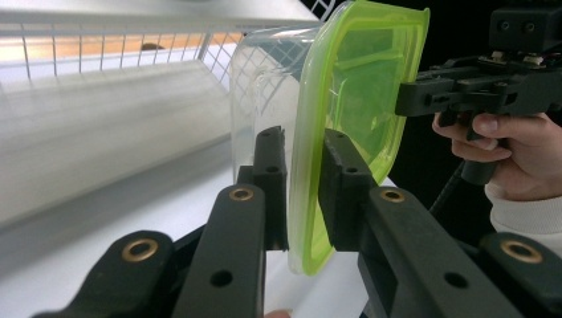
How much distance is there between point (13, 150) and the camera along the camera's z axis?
270 millimetres

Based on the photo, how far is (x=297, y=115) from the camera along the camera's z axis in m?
0.098

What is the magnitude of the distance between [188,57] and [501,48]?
1.395 feet

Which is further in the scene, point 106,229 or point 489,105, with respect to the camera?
point 106,229

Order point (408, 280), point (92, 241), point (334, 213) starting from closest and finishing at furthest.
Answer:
1. point (408, 280)
2. point (334, 213)
3. point (92, 241)

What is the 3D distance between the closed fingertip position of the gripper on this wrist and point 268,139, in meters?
0.010

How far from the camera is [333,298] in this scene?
36.4cm

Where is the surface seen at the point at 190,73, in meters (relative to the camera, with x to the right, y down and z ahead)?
(-0.146, -0.137, 0.459)

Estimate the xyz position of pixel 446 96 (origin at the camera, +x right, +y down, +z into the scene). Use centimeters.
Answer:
(11.5, -4.4, 19.9)

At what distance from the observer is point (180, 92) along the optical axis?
16.70 inches

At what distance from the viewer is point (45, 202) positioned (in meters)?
0.259

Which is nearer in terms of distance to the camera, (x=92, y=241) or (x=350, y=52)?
(x=350, y=52)

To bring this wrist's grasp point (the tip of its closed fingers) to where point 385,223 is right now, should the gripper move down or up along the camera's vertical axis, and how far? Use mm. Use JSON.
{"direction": "down", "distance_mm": 20}

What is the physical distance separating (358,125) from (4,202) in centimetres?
29.9

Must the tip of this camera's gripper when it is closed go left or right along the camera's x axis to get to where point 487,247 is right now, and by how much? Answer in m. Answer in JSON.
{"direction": "right", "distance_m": 0.040}

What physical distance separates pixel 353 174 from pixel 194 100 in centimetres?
38.7

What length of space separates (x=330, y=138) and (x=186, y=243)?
61 mm

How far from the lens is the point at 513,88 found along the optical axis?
18.7 cm

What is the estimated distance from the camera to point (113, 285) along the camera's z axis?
0.167ft

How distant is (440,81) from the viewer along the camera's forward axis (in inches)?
7.82

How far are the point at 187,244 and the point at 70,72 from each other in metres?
0.386

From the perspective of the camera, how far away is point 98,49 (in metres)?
0.391

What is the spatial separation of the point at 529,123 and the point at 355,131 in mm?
127

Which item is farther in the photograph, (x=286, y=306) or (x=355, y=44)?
(x=286, y=306)

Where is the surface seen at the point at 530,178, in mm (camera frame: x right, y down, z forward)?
(220, 17, 251)

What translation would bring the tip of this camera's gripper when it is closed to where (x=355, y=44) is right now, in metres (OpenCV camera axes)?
(0.038, -0.062, 0.058)

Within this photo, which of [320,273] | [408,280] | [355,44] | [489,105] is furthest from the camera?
[320,273]
